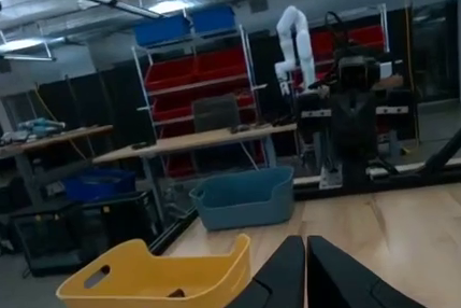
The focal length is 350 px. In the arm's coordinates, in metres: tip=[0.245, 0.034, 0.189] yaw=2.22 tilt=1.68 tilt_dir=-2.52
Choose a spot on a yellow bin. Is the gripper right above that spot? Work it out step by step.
Yellow bin: at (135, 287)
Spot straight below the gripper: below the picture
Error right in the picture ≈ -0.230 m
Error up in the picture ≈ 0.337 m
Picture right, in the arm's axes = (cos(yaw), sin(yaw)) = (cos(2.22), sin(2.22)) = (-0.605, 0.797)
Picture up, in the arm's axes = (-sin(yaw), cos(yaw)) = (-0.797, -0.605)
Move = error right × picture right + error up × picture up = -0.230 × (-0.605, 0.797) + 0.337 × (-0.797, -0.605) = (-0.129, -0.387) m
New position = tip + move = (0.245, 0.034) + (-0.129, -0.387) = (0.116, -0.353) m
Distance to move = √((-0.129)² + (-0.387)²) = 0.408 m
Lined up (within 0.02 m)? 0.408 ≥ 0.02, so no
